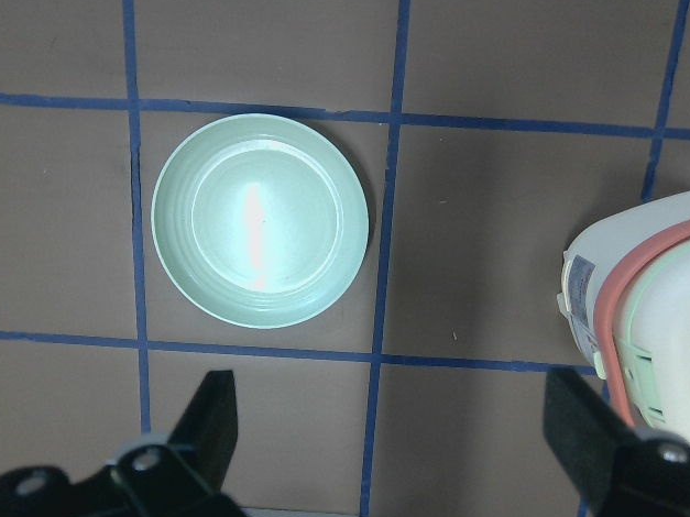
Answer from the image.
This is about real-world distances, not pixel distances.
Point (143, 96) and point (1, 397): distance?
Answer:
approximately 35 centimetres
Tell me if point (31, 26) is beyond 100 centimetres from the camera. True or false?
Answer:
false
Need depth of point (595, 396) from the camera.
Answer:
approximately 12 centimetres
